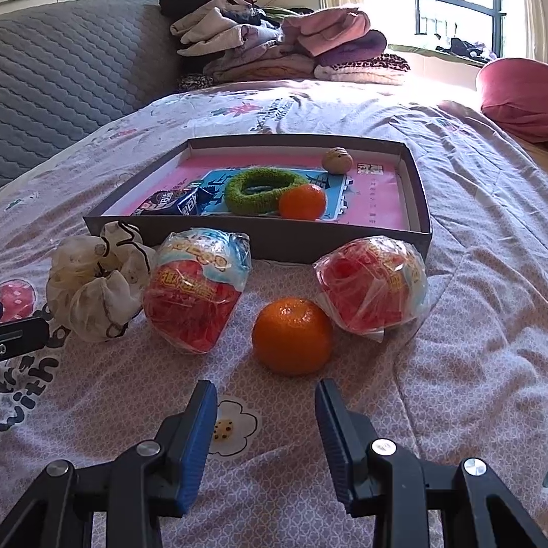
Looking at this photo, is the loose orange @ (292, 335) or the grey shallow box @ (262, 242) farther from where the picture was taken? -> grey shallow box
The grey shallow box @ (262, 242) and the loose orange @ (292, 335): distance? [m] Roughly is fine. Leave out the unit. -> 0.10
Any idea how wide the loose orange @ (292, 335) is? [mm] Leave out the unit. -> 40
